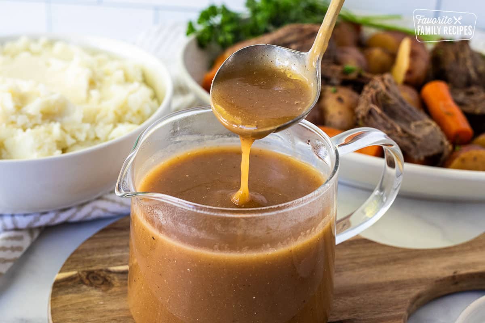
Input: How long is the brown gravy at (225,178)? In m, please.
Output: 0.096 meters.
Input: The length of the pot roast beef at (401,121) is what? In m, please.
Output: 0.074 meters.
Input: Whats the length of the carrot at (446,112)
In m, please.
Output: 0.053 meters.
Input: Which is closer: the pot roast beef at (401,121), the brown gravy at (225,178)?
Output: The brown gravy.
